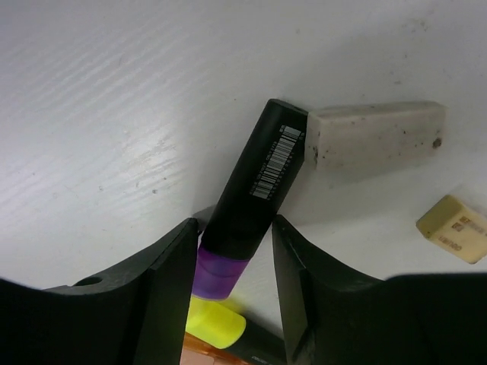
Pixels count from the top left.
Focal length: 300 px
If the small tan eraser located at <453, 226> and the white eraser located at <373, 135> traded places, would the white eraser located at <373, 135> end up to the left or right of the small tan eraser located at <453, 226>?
right
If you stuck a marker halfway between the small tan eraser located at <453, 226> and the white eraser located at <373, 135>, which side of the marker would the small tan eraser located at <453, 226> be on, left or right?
right
